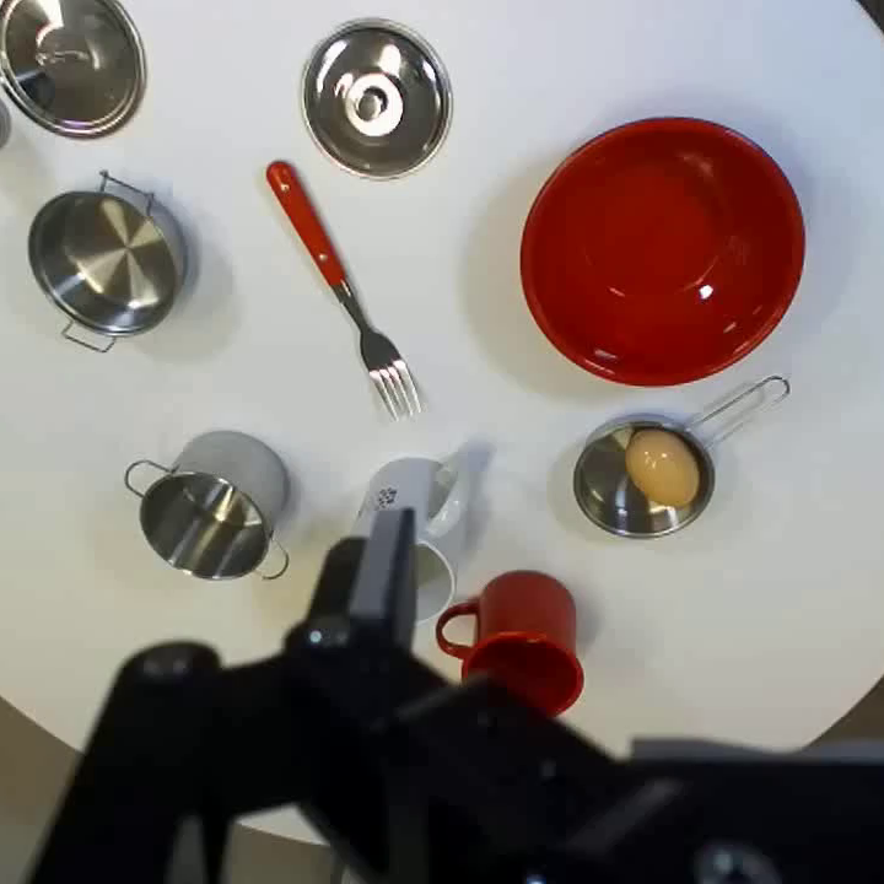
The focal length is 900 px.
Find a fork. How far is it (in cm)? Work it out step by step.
Position in the image: (381, 357)
Opposite edges: (279, 161), (411, 416)
Apparent span = sqrt((411 - 279)^2 + (416 - 161)^2) = 287 px
True span: about 19.4 cm
Depth = focal length * true span / apparent span = 900 * 19.4 / 287 = 60.8 cm
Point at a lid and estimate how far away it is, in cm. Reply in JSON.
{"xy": [64, 44], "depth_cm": 55.3}
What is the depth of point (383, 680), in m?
0.106
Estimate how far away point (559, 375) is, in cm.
62.5
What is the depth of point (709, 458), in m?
0.616
